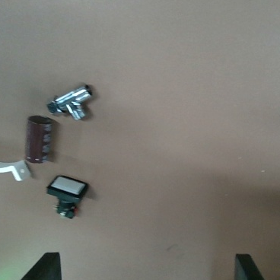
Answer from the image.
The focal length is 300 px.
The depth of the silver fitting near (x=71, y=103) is 0.38m.
